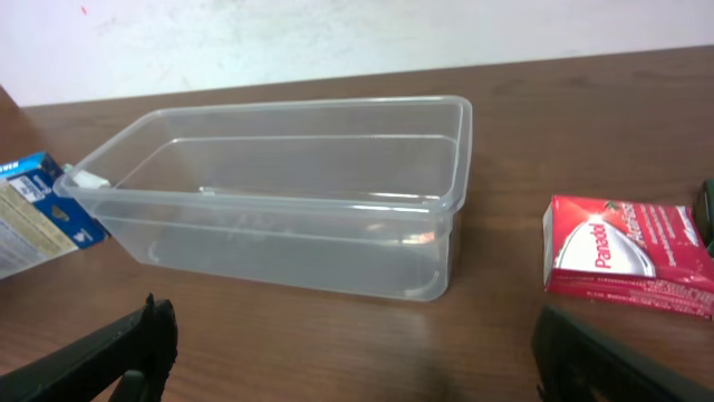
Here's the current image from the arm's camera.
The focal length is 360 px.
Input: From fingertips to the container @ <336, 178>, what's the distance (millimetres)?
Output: 255 mm in a straight line.
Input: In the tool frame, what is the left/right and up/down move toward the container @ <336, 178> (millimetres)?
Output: To line the gripper up with the container @ <336, 178> in its own frame, it should move 18 mm to the left and 53 mm down.
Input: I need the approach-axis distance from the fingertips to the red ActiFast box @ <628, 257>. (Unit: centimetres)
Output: The red ActiFast box @ <628, 257>: 11.2 cm.
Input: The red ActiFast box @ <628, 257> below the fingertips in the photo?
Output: No.
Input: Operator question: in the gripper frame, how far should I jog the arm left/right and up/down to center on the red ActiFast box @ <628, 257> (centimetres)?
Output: It's 16.5 cm to the right and 5.1 cm down in the gripper's frame.
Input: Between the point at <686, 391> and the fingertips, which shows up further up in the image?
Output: The fingertips are further up in the image.
